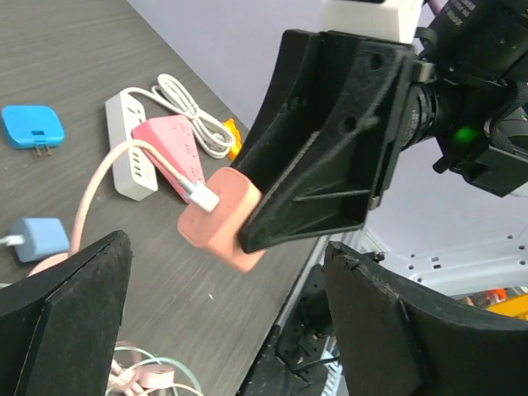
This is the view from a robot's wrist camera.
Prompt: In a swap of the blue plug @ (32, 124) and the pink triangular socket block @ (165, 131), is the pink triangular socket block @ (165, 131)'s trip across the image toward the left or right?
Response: left

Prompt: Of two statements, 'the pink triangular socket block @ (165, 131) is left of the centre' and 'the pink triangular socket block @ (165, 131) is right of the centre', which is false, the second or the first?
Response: the second

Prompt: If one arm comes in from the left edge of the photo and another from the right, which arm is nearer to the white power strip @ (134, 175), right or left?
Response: left

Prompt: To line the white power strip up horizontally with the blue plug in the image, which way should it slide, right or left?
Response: left

